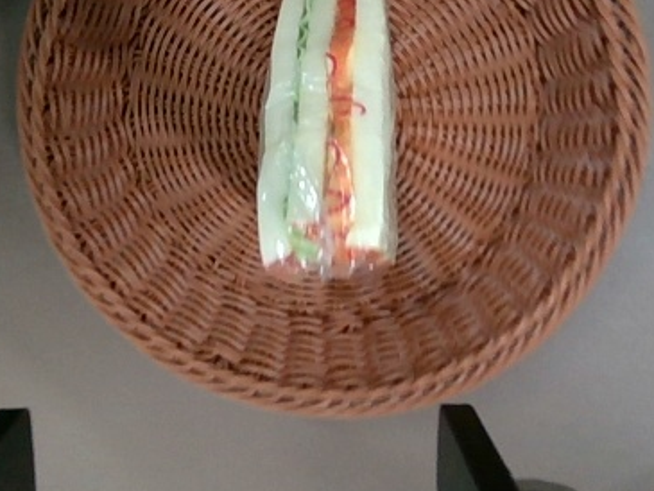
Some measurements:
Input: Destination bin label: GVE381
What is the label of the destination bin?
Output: GVE381
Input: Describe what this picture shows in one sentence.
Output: A plastic-wrapped sandwich lies in a round brown woven basket on a grey surface, with two dark gripper fingers visible at the bottom.
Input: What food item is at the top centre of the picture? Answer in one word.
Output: Sandwich
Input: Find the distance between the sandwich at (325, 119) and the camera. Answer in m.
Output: 0.275
